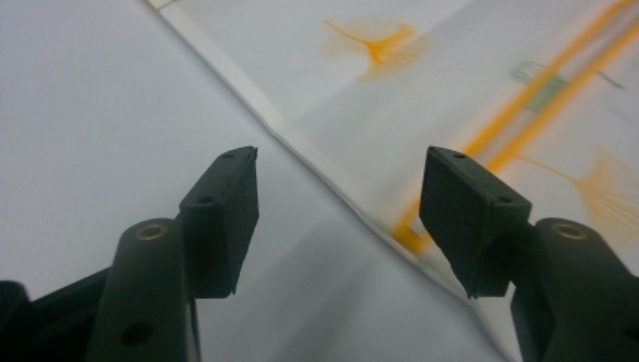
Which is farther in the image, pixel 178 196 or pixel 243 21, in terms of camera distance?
pixel 243 21

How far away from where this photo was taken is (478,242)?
0.253ft

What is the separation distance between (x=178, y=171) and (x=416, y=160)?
107mm

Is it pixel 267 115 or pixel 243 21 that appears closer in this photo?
pixel 267 115

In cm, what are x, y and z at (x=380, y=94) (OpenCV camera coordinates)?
(3.2, -4.6, 17.1)

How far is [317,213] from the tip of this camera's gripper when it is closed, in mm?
30

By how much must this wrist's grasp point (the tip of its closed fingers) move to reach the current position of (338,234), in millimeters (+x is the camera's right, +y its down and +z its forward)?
(-2, 20, 21)

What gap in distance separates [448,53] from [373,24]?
0.048 m

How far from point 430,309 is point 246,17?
0.614 feet

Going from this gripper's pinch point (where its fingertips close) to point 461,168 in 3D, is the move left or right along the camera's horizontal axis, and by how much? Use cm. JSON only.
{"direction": "right", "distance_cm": 2.9}

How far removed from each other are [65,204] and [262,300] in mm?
92

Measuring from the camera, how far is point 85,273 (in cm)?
12.0

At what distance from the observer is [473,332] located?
11.7 centimetres

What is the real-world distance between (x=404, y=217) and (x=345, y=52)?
0.104 m

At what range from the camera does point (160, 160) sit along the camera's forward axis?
5.75 inches

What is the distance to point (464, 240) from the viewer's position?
0.271 ft

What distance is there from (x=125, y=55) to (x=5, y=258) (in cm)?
11.4

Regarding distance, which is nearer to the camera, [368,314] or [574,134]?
[368,314]

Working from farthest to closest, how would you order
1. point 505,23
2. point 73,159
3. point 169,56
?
point 505,23
point 169,56
point 73,159

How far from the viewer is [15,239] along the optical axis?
0.411ft

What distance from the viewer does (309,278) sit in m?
0.123

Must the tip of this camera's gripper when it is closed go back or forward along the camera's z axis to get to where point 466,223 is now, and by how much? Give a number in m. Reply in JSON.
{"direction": "back", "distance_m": 0.030}

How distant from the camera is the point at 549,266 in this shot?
62 mm

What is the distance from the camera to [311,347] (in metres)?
0.111

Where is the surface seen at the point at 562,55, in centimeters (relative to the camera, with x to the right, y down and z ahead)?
(14.6, -7.6, 19.4)

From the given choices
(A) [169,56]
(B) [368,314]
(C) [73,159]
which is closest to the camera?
(B) [368,314]

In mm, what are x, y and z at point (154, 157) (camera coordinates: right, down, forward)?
(-74, -11, 146)
